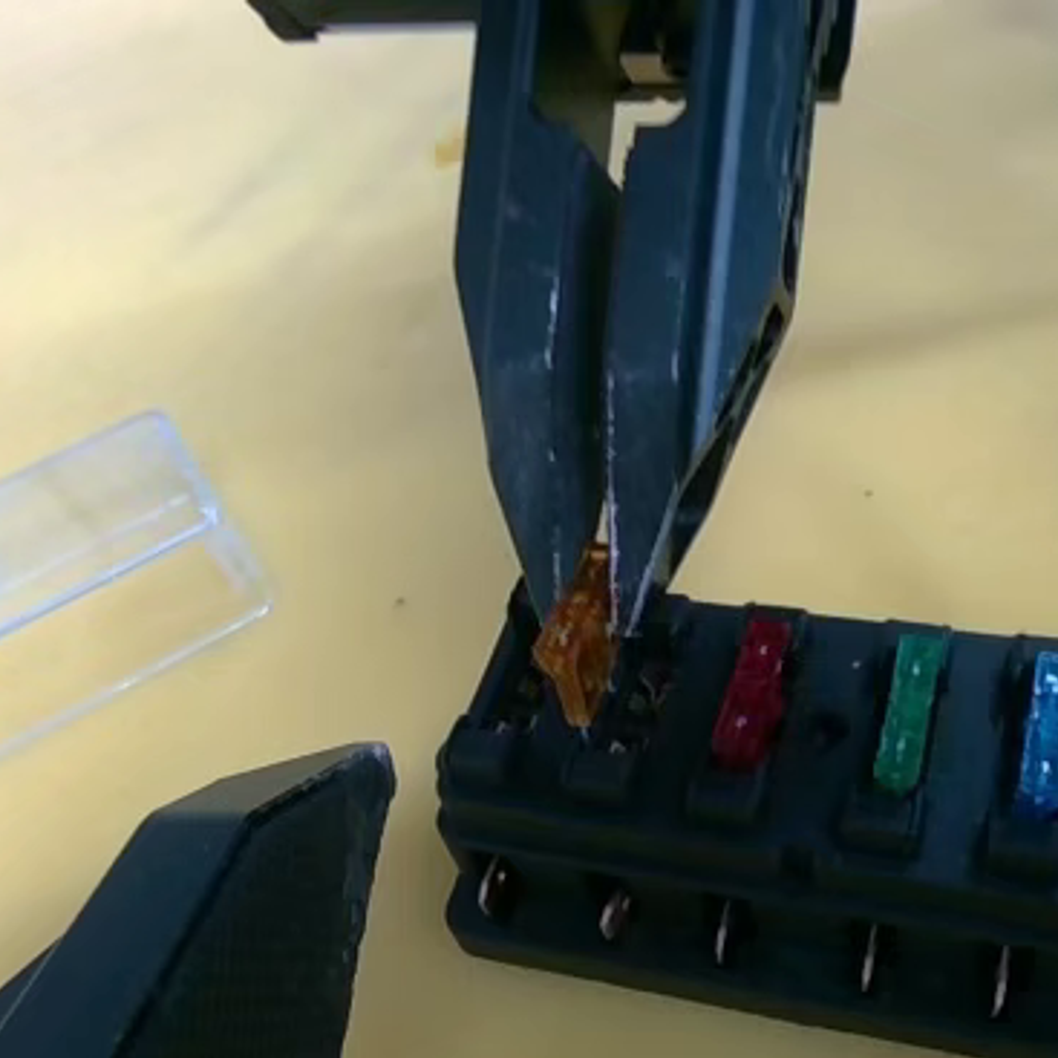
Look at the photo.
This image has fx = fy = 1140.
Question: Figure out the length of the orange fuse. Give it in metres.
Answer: 0.017 meters

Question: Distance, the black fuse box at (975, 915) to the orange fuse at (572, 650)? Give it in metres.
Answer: 0.054 meters

